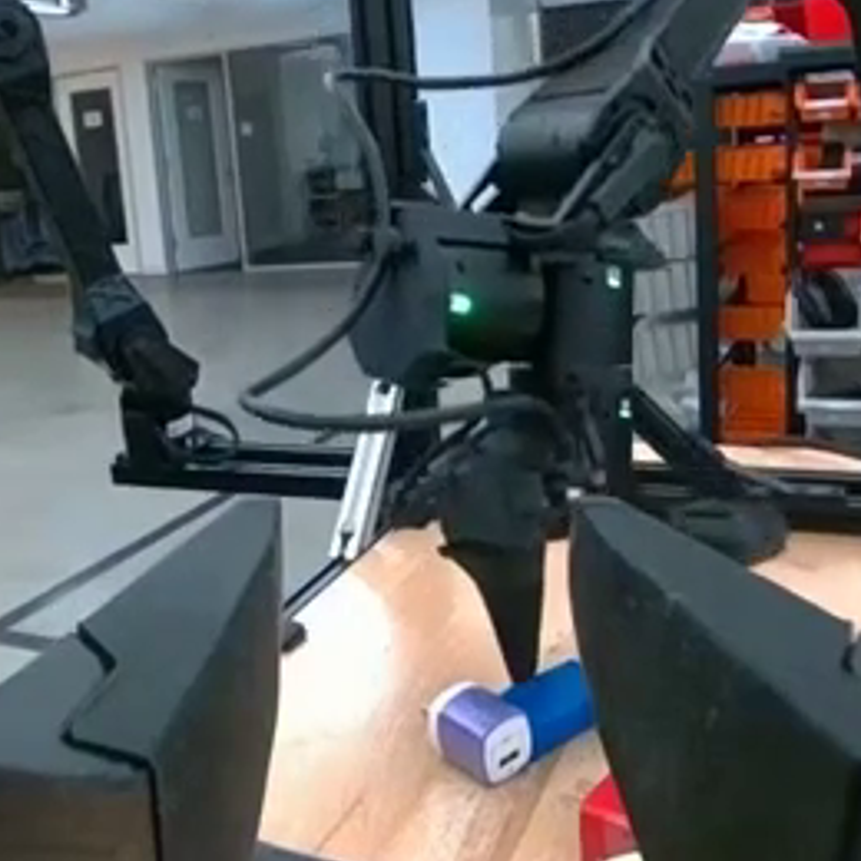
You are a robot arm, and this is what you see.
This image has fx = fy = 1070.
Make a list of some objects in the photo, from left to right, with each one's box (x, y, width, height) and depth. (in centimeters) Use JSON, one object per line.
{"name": "orange storage bin", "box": [719, 185, 69, 50], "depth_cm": 260.3}
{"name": "orange storage bin", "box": [719, 364, 69, 76], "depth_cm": 264.7}
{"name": "orange storage bin", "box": [719, 142, 69, 43], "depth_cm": 257.1}
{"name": "orange storage bin", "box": [719, 305, 66, 36], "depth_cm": 266.4}

